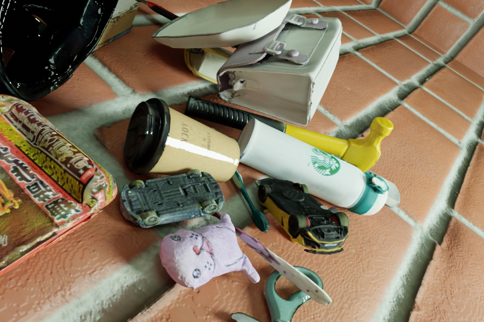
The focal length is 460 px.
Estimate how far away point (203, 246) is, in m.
0.447
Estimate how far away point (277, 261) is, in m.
0.507
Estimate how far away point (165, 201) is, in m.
0.491
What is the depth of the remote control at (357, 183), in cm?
76.9
